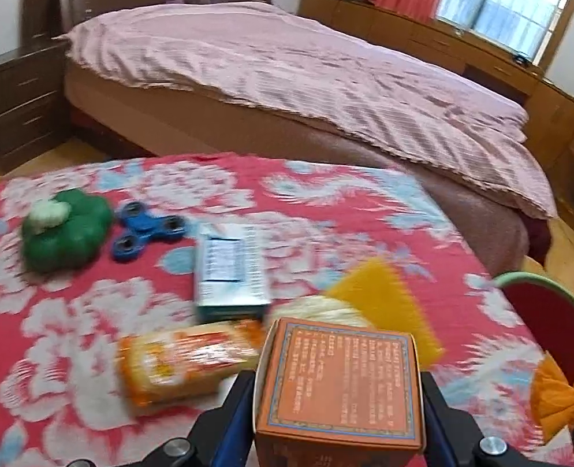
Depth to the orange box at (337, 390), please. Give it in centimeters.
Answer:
In camera coordinates, the orange box at (337, 390) has a depth of 9.6 centimeters.
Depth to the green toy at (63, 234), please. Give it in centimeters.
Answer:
In camera coordinates, the green toy at (63, 234) has a depth of 24.6 centimeters.
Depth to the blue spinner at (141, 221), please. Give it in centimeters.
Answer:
In camera coordinates, the blue spinner at (141, 221) has a depth of 29.6 centimeters.
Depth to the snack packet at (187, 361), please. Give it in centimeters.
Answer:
In camera coordinates, the snack packet at (187, 361) has a depth of 19.0 centimeters.
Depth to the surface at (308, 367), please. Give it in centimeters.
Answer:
In camera coordinates, the surface at (308, 367) has a depth of 10.2 centimeters.
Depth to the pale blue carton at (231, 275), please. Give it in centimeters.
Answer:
In camera coordinates, the pale blue carton at (231, 275) has a depth of 25.1 centimeters.
